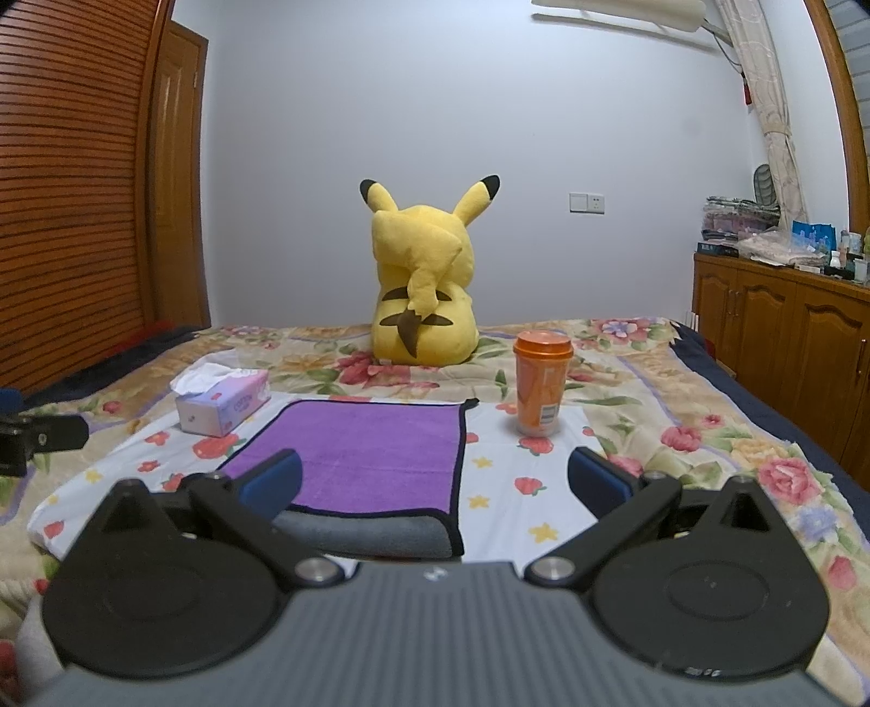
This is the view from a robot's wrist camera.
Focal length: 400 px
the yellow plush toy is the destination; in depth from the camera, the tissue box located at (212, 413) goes farther
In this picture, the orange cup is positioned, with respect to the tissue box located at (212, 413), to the right.
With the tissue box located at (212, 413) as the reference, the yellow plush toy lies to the right in the picture.
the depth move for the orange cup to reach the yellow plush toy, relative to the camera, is farther
